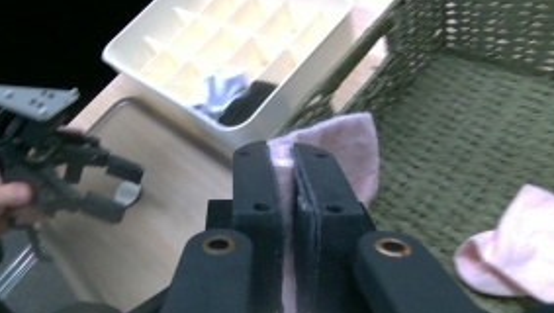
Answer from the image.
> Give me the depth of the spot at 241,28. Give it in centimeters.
Depth: 56.4 centimeters.
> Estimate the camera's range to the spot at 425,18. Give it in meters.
0.408 meters, roughly.
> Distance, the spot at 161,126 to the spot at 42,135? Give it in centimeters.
It's about 17.5 centimeters.
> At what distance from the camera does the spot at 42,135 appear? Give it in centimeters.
It's 38.6 centimeters away.
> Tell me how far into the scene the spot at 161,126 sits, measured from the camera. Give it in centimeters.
It's about 54.3 centimeters away.
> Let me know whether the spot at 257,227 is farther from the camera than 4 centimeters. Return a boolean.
true
